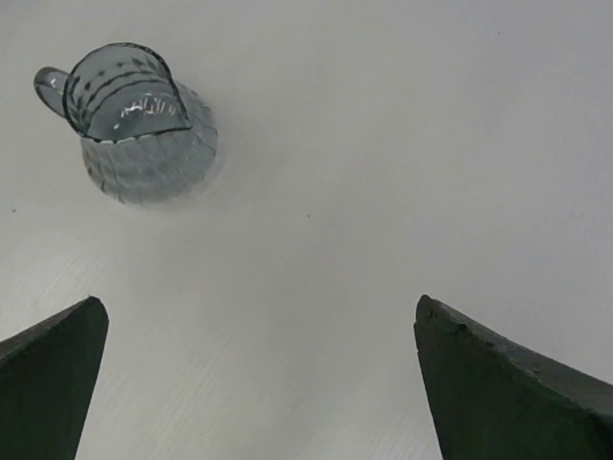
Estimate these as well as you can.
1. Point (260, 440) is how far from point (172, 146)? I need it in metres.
0.216 metres
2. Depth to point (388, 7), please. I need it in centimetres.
46.7 centimetres
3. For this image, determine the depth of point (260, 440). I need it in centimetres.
36.6 centimetres
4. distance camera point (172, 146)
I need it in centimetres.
35.8 centimetres
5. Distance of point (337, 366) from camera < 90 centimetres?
yes
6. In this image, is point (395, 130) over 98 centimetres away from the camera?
no
